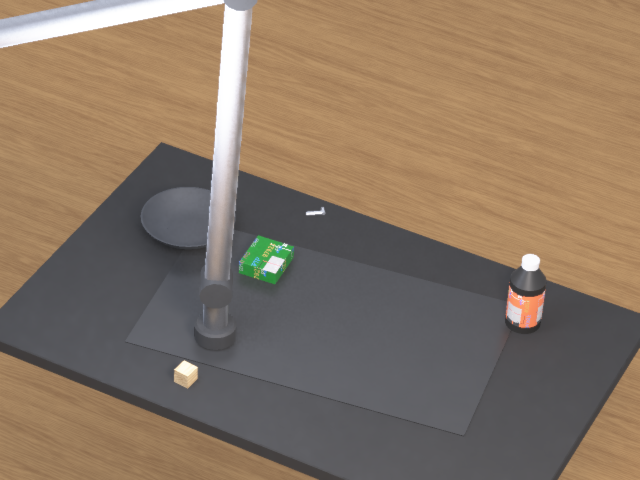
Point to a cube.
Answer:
[185,374]

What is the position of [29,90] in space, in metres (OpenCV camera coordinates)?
(-0.757, -0.390, 6.123)

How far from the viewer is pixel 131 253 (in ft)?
13.851

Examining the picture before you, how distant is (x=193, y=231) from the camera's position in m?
4.268

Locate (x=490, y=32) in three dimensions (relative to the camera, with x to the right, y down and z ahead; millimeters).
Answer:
(466, -567, 6420)

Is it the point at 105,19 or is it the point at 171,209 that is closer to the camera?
the point at 105,19

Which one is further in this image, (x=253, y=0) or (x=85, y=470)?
(x=85, y=470)

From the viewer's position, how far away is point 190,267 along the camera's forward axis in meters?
4.196

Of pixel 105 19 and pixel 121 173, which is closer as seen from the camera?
pixel 105 19

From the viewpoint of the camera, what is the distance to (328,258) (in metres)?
4.232

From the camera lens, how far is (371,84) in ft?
20.373

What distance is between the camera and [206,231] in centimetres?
426.9

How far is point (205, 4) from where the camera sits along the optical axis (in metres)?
3.592

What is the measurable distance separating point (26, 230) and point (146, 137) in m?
0.471

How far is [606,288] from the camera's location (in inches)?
220.99

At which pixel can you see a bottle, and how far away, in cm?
(526, 296), 404.3 cm

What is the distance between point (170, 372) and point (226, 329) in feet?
0.403

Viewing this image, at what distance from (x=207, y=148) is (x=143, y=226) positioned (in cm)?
175.4

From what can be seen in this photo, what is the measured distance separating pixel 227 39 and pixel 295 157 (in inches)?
91.26
